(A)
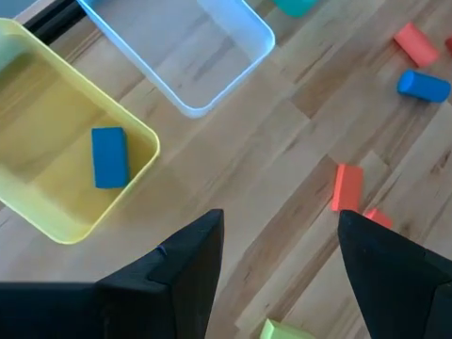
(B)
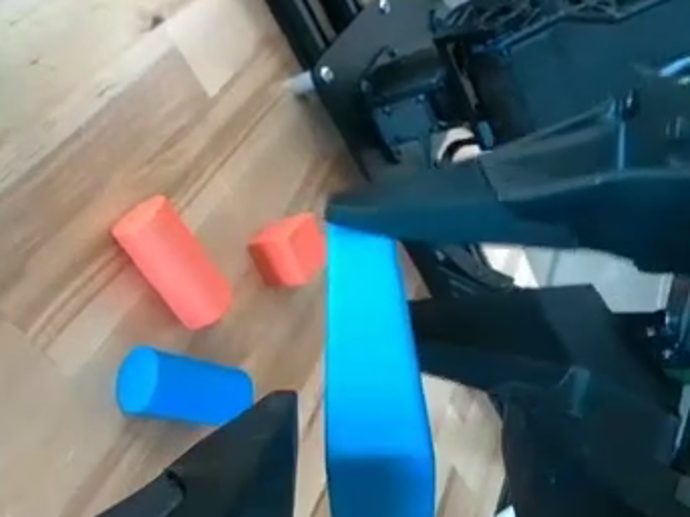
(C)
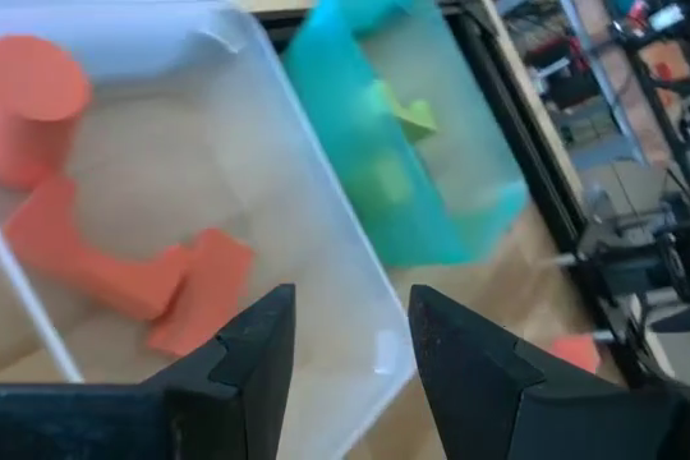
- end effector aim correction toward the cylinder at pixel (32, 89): 9.8 centimetres left; 5.4 centimetres up
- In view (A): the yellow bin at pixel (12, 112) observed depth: 31.6 centimetres
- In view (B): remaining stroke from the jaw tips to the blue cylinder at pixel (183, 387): 17.2 centimetres
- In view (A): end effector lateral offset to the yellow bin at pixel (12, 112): 26.9 centimetres left
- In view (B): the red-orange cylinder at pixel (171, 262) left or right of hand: Left
